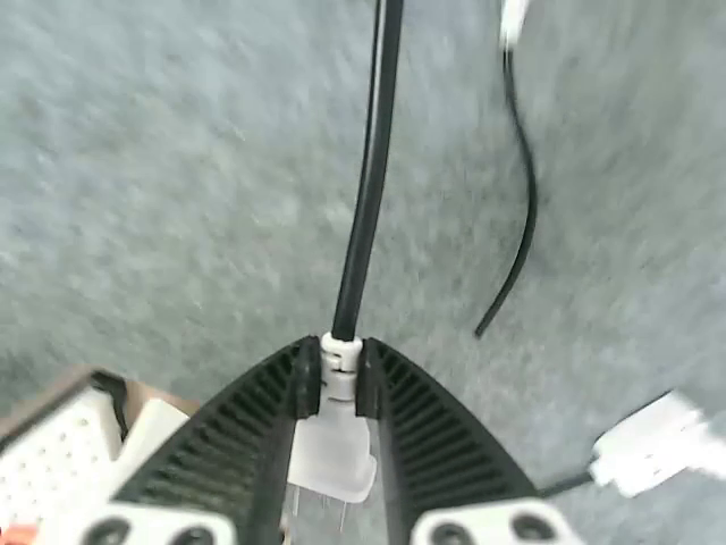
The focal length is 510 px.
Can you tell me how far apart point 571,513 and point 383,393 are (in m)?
0.227

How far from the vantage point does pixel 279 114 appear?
0.650 ft

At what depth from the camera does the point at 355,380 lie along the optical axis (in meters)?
0.130

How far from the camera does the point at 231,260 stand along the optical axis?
213mm

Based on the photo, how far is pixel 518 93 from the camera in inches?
8.13

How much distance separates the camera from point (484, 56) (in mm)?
200

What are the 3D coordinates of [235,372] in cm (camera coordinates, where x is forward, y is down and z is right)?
(22.7, 4.4, -6.2)

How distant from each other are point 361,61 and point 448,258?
8.9 cm

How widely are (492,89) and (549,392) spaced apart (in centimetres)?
14.8

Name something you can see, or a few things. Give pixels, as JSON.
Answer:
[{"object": "thinner cord", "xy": [532, 204]}]

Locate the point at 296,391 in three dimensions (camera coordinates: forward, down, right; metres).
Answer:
(0.114, 0.026, -0.017)

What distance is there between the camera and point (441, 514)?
0.078 m

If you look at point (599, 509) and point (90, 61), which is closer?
point (90, 61)

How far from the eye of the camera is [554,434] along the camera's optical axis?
265 millimetres

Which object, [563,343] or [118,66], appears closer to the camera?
[118,66]

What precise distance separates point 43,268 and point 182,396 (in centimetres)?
7.6

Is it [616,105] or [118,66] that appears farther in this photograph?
[616,105]

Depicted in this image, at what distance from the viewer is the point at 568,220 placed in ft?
0.749
